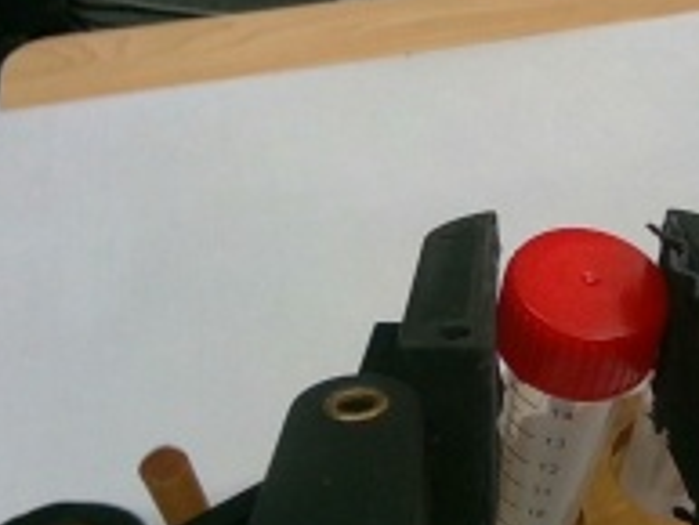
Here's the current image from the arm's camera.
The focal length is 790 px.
Tell me the distance between the camera and point (378, 193).
About 0.329 meters
How far into the scene is point (95, 248), counting from the camera?
About 0.321 meters
camera to point (9, 381) distance pls
About 0.281 meters
In this photo, does point (179, 389) lie less than 0.1 meters from the point the shot was taken from?
No
Estimate the distance that separates point (9, 381) and point (135, 19).
About 1.545 meters
Range to point (63, 30)?
About 1.562 meters
